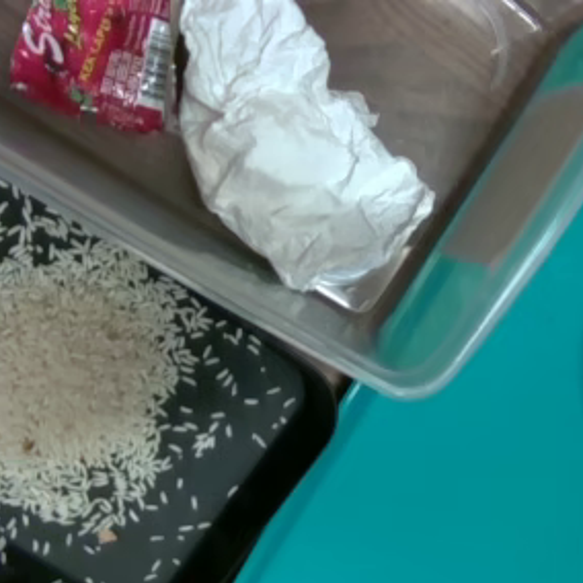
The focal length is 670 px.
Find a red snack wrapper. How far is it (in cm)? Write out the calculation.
Location: (93, 54)
Opposite edges: (13, 66), (171, 66)
Size in pixels = 171 - 13 = 158 px
Real size ≈ 5.8 cm
Distance from the camera = focal length * real size / size in pixels = 670 * 5.8 / 158 = 24.6 cm
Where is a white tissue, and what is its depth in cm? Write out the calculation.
Location: (325, 202)
Opposite edges: (202, 192), (338, 92)
Size in pixels = sqrt((338 - 202)^2 + (192 - 92)^2) = 169 px
Real size ≈ 6.5 cm
Distance from the camera = focal length * real size / size in pixels = 670 * 6.5 / 169 = 25.8 cm
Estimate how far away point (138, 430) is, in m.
0.311
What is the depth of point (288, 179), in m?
0.253
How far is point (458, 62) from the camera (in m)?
0.297
